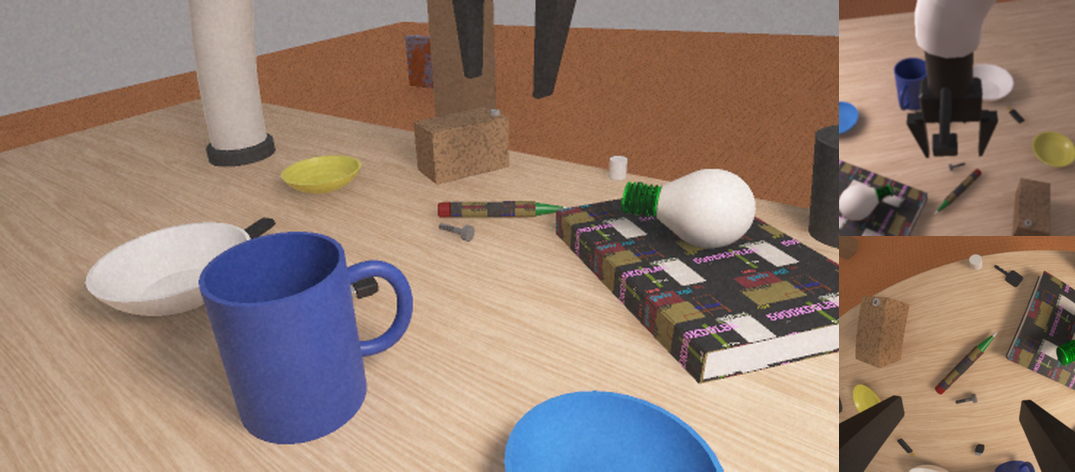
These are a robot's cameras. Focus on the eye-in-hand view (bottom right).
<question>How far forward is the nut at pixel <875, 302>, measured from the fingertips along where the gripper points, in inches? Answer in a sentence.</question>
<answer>The forward distance from the fingertips along the gripper's axis to the nut at pixel <875, 302> is 2.8 inches.</answer>
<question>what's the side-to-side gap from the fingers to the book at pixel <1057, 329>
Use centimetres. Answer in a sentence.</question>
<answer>Relative to the jaws, the side-to-side position of the book at pixel <1057, 329> is 12.5 centimetres right.</answer>
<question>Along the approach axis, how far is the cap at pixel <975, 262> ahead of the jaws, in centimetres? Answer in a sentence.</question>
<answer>The approach-axis offset between the TCP and the cap at pixel <975, 262> is 10.7 centimetres.</answer>
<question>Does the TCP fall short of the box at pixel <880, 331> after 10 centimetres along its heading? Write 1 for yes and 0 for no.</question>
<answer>0</answer>
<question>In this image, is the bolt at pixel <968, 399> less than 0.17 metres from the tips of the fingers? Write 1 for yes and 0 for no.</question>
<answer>1</answer>
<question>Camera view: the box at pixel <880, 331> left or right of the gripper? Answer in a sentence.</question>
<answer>In this image, the box at pixel <880, 331> sits on the gripper's left.</answer>
